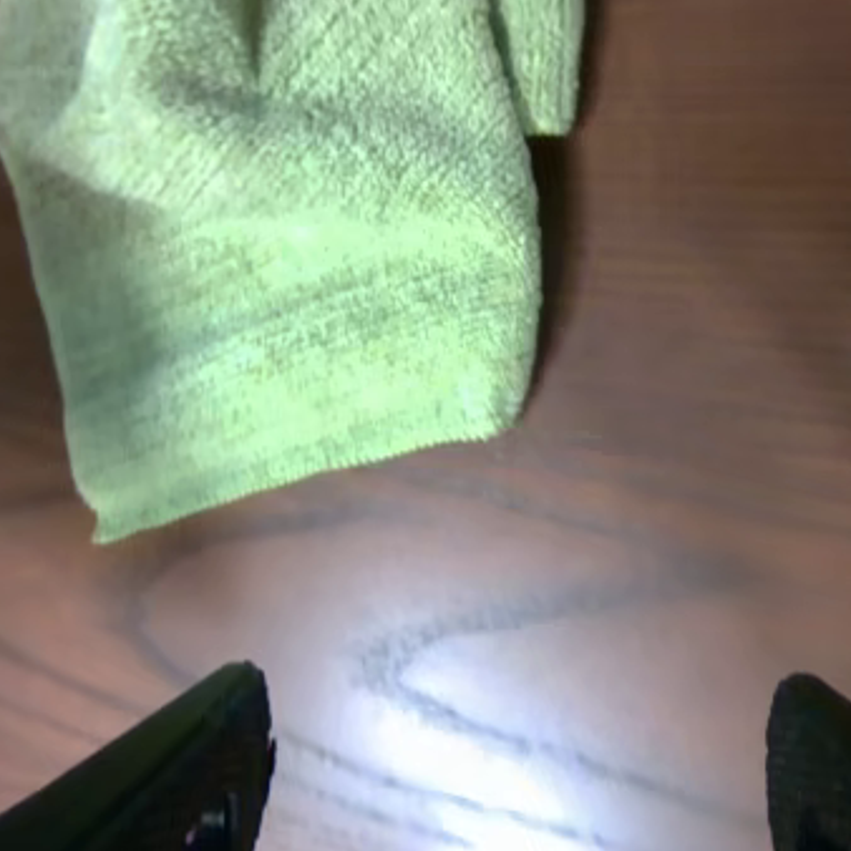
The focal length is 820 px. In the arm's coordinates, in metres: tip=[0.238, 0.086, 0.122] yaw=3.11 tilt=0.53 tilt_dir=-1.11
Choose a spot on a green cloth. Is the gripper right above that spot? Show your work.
Green cloth: pixel (258, 137)
Where the gripper would land: (649, 581)
Offset right in the picture ≈ -0.090 m
Offset up in the picture ≈ 0.112 m
Picture right, in the arm's axes = (cos(yaw), sin(yaw)) = (cos(3.11), sin(3.11)) = (-1.000, 0.032)
Picture up, in the arm's axes = (-sin(yaw), cos(yaw)) = (-0.032, -1.000)
Move = offset right × picture right + offset up × picture up = -0.090 × (-1.000, 0.032) + 0.112 × (-0.032, -1.000) = (0.086, -0.115) m
Goal = tip + move = (0.238, 0.086) + (0.086, -0.115) = (0.324, -0.029) m
Length of the move = √(0.086² + (-0.115)²) = 0.144 m
Lined up (within 0.02 m)? 0.144 ≥ 0.02, so no
